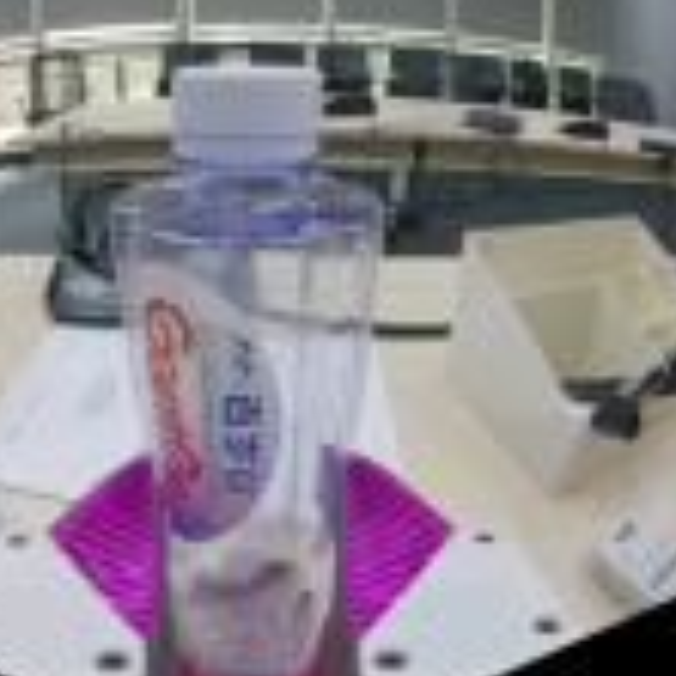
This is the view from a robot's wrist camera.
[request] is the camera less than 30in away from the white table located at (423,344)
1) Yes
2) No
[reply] 1)
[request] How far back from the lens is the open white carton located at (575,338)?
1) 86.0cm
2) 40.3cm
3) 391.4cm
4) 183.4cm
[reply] 2)
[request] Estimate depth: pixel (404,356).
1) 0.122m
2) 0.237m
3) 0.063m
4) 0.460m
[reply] 4)
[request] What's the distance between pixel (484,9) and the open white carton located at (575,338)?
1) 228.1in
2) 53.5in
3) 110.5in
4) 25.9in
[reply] 1)
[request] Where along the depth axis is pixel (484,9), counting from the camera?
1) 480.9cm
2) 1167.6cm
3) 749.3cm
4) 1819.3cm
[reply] 1)
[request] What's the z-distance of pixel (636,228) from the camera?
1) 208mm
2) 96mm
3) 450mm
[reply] 3)
